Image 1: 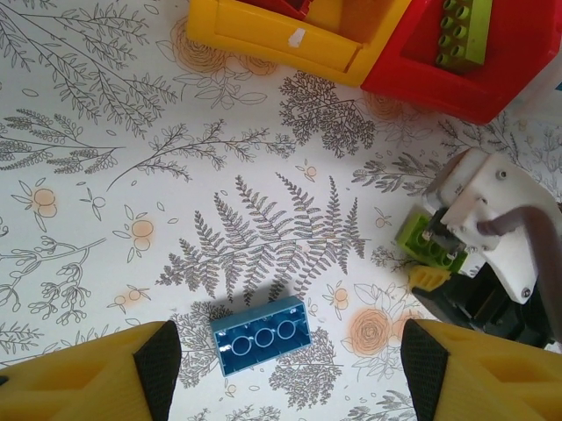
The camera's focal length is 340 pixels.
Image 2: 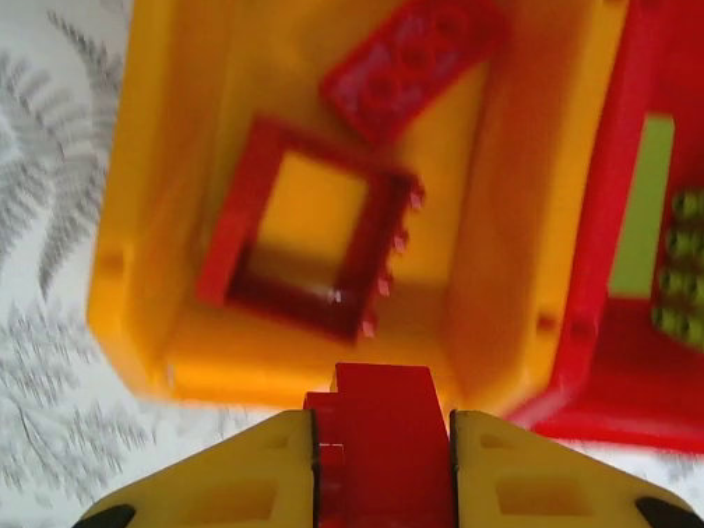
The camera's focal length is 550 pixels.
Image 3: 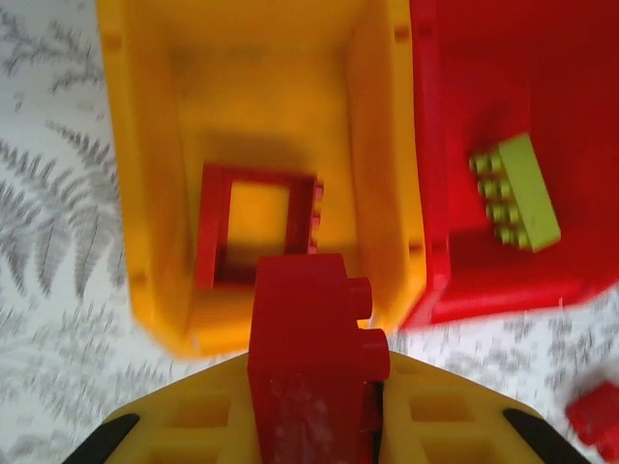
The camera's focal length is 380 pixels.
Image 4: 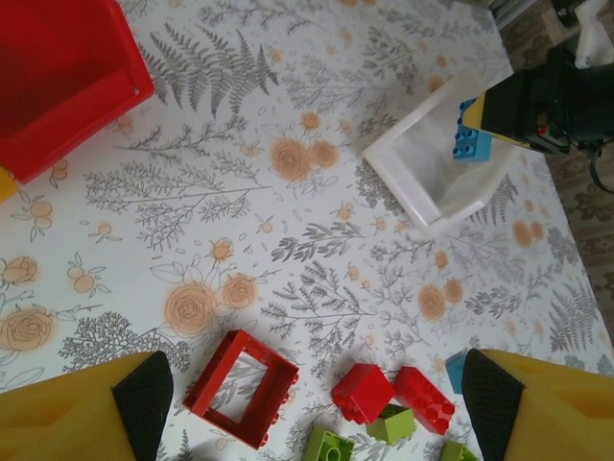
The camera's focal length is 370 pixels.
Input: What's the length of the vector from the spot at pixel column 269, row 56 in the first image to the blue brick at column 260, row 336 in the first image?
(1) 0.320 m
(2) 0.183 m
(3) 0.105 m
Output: 2
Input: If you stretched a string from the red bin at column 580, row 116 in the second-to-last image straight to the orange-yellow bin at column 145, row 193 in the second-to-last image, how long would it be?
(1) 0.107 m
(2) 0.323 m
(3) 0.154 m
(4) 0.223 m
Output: 4
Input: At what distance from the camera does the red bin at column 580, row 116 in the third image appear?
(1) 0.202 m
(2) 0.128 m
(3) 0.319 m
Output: 1
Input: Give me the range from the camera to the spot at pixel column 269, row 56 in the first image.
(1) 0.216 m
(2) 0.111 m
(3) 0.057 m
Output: 1
